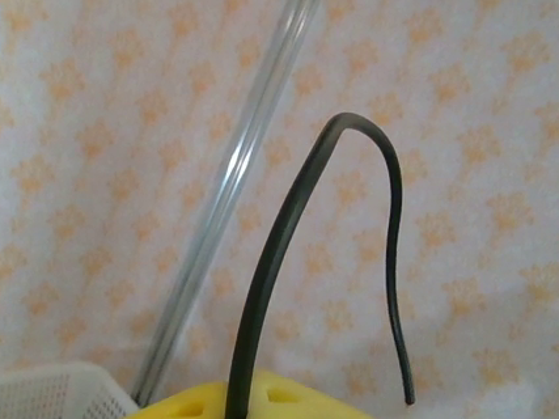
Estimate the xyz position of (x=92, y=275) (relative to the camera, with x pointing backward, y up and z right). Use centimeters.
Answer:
(-75.8, -10.0, -28.4)

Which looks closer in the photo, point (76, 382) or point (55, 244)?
point (55, 244)

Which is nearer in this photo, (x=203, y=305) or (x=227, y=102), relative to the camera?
(x=227, y=102)

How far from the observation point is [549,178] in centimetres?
65.0

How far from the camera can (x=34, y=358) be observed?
74.0cm

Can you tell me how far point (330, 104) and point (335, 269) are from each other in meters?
0.254

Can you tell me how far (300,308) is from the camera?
0.818 metres

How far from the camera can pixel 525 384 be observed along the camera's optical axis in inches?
25.65

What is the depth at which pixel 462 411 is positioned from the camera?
68.6 centimetres

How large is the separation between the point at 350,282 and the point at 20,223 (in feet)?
1.530

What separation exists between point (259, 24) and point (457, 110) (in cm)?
32.0

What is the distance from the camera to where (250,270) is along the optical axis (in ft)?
2.857

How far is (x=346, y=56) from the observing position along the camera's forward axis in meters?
0.796

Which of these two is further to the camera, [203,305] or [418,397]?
[203,305]

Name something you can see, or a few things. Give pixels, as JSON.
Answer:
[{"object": "black strand", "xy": [275, 263]}]

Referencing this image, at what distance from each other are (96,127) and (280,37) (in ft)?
1.123

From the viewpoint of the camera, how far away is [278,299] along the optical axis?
84.0cm

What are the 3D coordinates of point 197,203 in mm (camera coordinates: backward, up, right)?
(-868, 10, -141)
